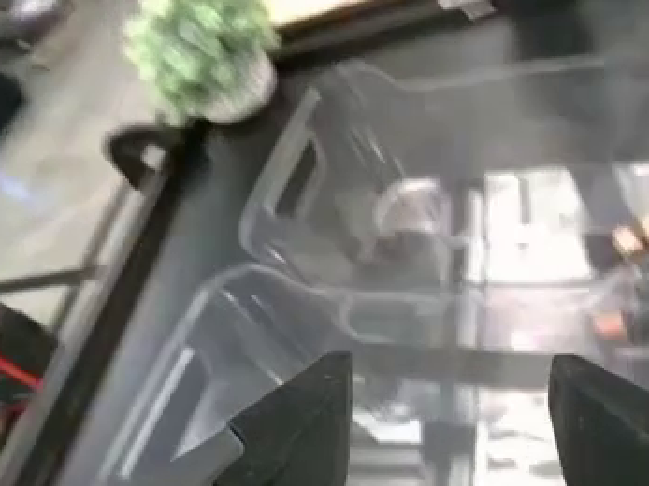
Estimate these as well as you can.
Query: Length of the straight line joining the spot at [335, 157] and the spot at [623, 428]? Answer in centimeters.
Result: roughly 41.4 centimeters
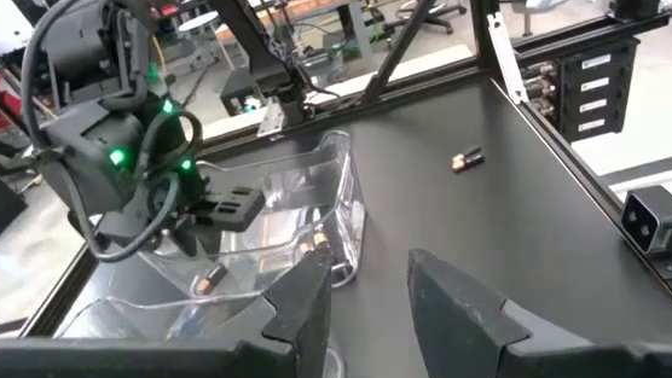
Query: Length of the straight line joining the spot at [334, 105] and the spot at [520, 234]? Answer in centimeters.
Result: roughly 50.4 centimeters
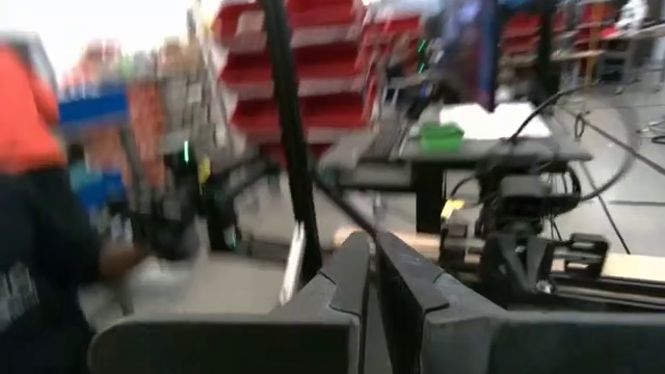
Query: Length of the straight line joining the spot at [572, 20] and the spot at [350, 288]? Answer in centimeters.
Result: roughly 542.6 centimeters
